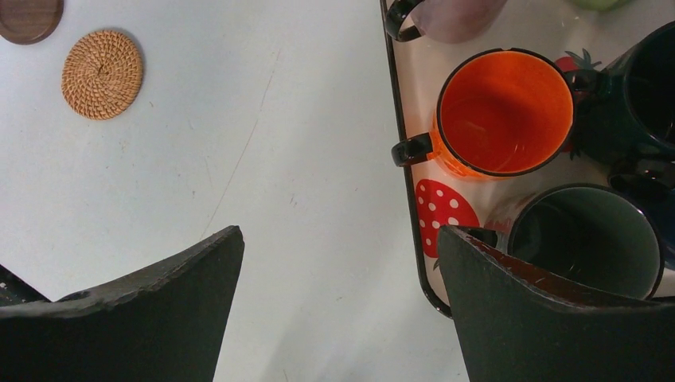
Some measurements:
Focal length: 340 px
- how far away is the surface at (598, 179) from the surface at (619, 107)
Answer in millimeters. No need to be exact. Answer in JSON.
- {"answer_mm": 91}
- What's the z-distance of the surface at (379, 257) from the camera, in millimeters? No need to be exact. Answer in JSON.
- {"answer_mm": 322}
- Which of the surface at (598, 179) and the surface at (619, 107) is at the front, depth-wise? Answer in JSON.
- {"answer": "surface at (619, 107)"}
